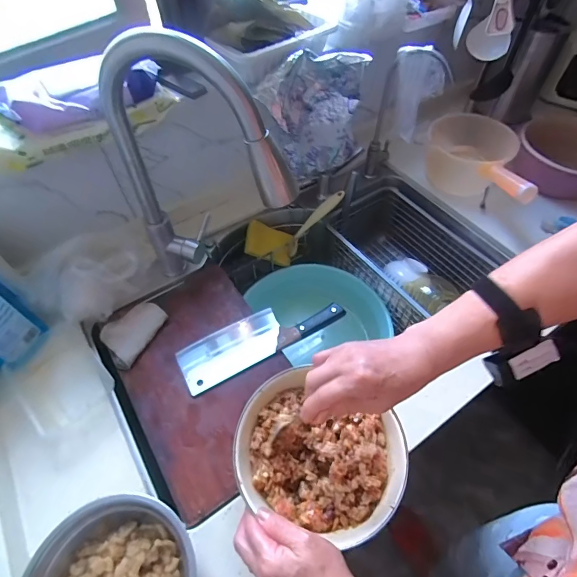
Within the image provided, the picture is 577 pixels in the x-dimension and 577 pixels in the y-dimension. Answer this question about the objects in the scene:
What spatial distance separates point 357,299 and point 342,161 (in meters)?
0.310

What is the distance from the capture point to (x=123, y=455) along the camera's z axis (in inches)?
20.02

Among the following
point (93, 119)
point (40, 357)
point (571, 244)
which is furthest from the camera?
point (40, 357)

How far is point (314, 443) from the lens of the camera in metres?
0.457

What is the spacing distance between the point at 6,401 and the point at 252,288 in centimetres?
46.6

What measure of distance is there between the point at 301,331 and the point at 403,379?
29.4cm

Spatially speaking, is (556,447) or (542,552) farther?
(556,447)

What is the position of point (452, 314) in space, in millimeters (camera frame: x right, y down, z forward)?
(163, 26, 362)

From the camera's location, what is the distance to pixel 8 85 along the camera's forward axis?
49.7 cm

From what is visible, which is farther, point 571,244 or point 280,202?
point 280,202

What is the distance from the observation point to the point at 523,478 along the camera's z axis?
117.5cm

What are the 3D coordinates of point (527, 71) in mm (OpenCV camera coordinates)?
(562, -510, 855)

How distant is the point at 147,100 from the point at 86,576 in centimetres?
62.2

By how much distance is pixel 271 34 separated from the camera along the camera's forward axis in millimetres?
610

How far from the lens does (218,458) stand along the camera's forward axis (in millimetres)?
519

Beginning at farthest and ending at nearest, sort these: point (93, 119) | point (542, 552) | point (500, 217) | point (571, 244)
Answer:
point (500, 217) > point (93, 119) > point (542, 552) > point (571, 244)

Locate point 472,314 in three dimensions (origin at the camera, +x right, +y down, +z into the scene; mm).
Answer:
(176, 25, 348)

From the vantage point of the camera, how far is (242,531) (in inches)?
15.52

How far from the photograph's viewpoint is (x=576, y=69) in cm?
95.2

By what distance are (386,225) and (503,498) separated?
3.149ft

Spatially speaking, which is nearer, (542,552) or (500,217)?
(542,552)

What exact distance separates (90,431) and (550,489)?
1352 mm

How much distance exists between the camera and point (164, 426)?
541mm
